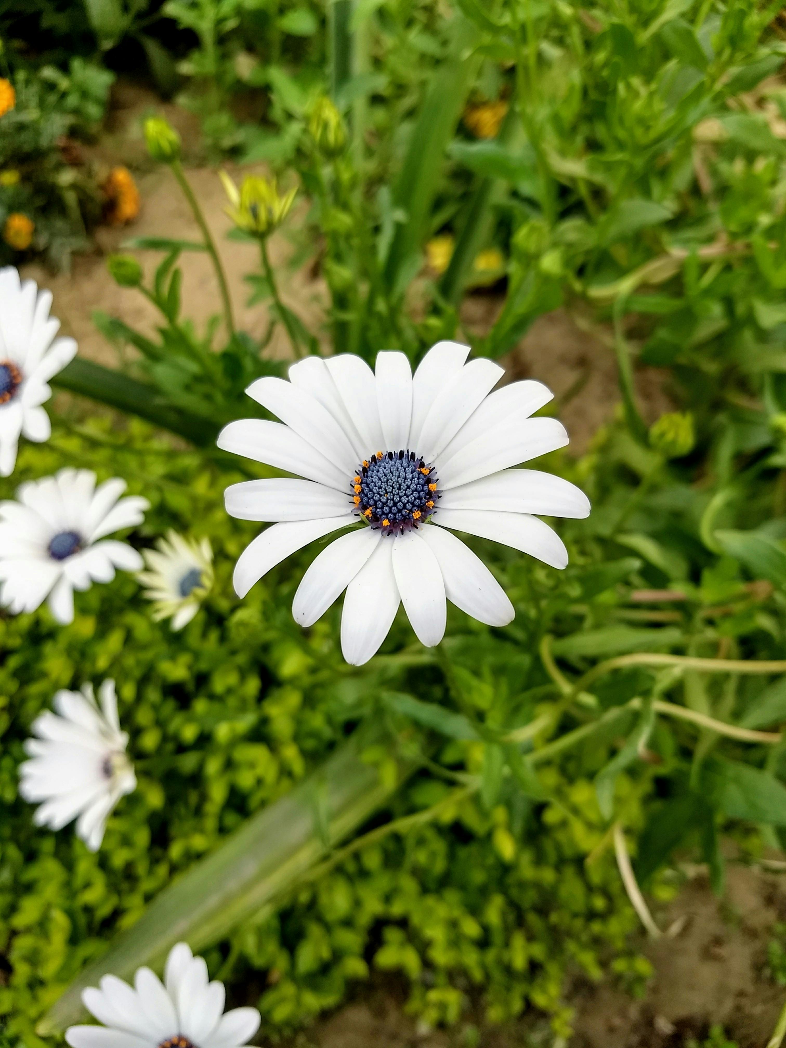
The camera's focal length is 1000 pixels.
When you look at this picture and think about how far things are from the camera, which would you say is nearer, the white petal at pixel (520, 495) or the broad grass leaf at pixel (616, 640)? The white petal is nearer the lens.
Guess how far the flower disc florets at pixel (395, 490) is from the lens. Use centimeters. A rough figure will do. 18 cm.
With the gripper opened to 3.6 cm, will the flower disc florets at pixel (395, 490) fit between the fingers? Yep
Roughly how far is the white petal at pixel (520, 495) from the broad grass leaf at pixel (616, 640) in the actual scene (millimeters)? Straight line: 81 mm.
